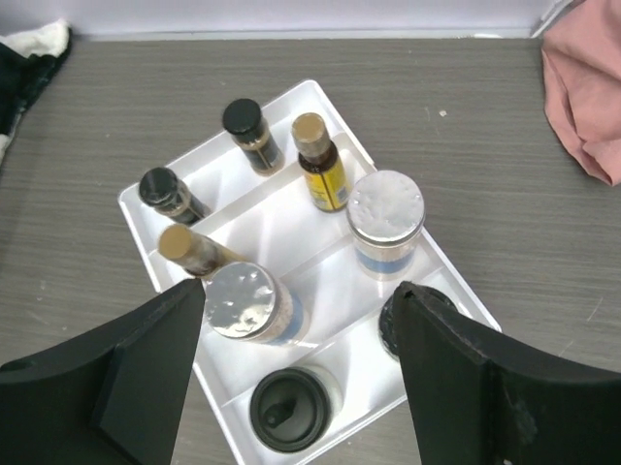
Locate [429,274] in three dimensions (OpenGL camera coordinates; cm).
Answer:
(12.2, -4.4, -43.4)

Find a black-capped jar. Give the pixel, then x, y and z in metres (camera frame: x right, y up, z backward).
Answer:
(289,412), at (-0.016, -0.135, -0.312)

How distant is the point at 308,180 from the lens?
0.406 m

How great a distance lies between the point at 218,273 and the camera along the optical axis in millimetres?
317

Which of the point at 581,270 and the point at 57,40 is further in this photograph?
the point at 57,40

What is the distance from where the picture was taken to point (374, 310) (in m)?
0.428

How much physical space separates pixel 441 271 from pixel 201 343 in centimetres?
26.3

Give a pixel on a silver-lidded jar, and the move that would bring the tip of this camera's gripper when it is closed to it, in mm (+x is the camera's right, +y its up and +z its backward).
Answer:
(241, 301), offset (-45, -31, -159)

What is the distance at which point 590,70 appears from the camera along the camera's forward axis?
445mm

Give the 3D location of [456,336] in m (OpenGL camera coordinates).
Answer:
(0.032, -0.023, -0.091)

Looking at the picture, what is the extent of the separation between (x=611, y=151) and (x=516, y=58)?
0.533ft

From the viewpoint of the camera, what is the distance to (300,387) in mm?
317

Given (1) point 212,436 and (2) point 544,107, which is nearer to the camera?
(1) point 212,436

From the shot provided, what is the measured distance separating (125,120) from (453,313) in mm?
570

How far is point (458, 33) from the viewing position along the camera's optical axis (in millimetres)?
532

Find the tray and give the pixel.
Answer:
[129,199]

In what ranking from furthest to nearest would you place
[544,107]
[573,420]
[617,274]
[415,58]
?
[415,58] → [544,107] → [617,274] → [573,420]

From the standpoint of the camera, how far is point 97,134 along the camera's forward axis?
1.869ft

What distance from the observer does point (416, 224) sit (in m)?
0.303

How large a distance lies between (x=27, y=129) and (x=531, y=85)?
2.197 feet
